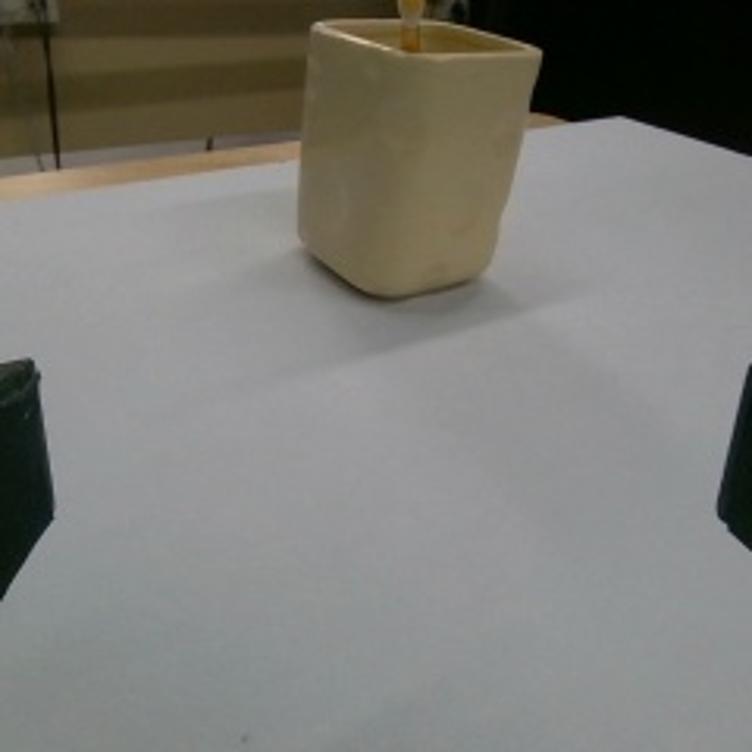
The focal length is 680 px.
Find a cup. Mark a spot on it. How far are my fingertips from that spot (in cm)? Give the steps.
Where the fingertips would meet: at (373, 388), depth ≈ 11.2 cm
Cup: at (412, 136), depth ≈ 27.6 cm
Ahead = object depth − fingertip depth = 27.6 − 11.2 = 16.4 cm
Right of the fingertips ≈ 3.0 cm
Down from the fingertips ≈ -9.9 cm
Distance = √(ahead² + right² + down²) = √(16.4² + 3.0² + (-9.9)²) = 19.4 cm
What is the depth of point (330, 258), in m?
0.333
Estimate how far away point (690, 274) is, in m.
0.385
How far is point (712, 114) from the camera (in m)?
1.217
